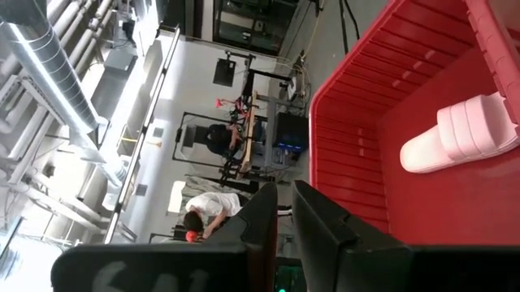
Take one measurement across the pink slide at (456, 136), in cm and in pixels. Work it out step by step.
Actual size ≈ 10.3 cm
Edges: (449, 106), (463, 162)
Apparent size = √((463 - 449)² + (162 - 106)²) = 58 px
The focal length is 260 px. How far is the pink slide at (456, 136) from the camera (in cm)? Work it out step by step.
Distance = focal length × actual size / apparent size = 260 × 10.3 / 58 = 46.2 cm
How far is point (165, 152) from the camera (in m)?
4.50
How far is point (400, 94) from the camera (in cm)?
65.9
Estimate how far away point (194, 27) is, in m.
5.43
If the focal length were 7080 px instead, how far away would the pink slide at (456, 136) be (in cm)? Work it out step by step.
Distance = focal length × actual size / apparent size = 7080 × 10.3 / 58 = 1257.3 cm
